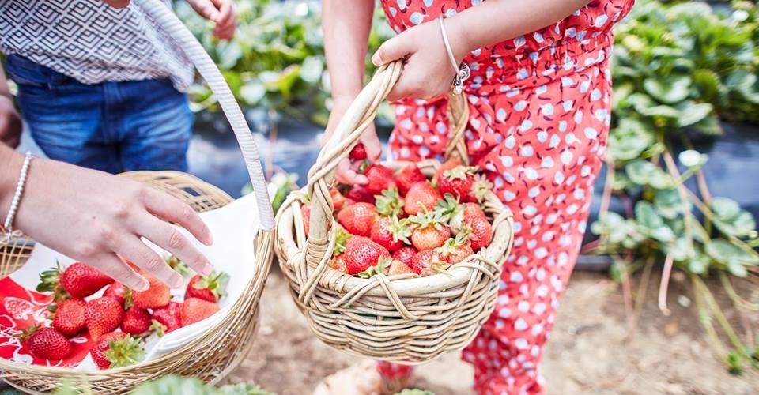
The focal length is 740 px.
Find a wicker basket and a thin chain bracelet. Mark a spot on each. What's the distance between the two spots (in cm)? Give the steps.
Wicker basket: at (384, 297), depth: about 54.2 cm
Thin chain bracelet: at (451, 58), depth: about 54.3 cm
Offset in the image plane: about 18.3 cm
Depth offset = 54.3 - 54.2 = 0.1 cm
Distance = sqrt(offset in the image plane^2 + depth offset^2) = sqrt(18.3^2 + 0.1^2) = 18.3 cm
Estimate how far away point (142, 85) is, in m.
0.730
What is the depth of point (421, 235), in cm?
59.9
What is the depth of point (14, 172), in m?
0.476
